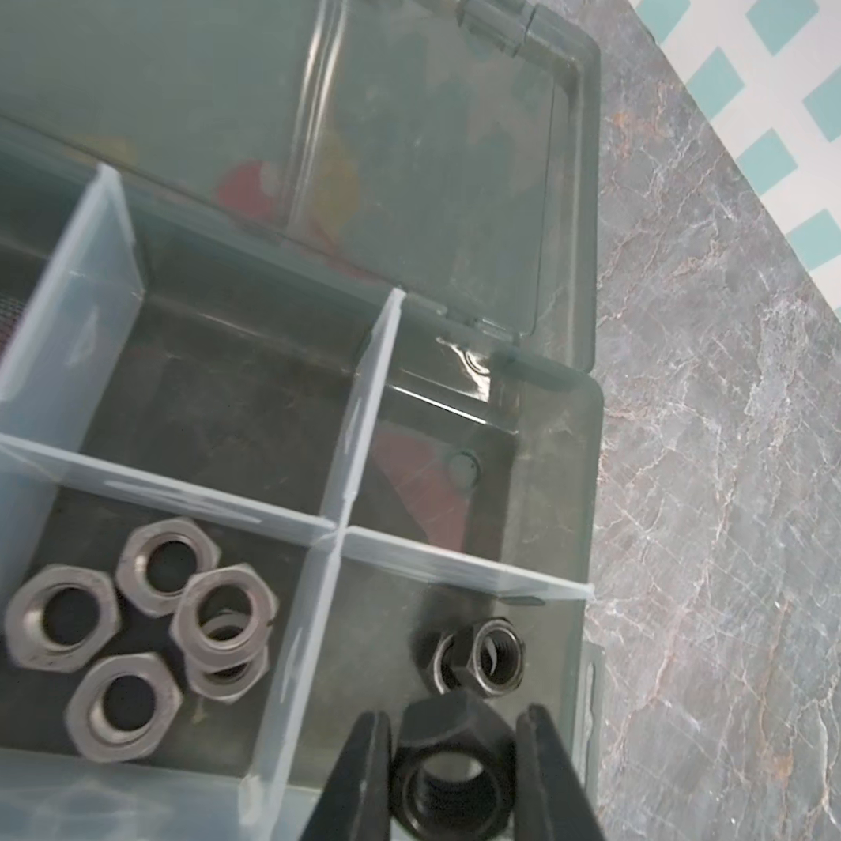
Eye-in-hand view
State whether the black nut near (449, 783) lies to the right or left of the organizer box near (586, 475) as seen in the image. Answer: Left.
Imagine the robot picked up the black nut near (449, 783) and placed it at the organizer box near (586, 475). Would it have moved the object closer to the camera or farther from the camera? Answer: Farther.
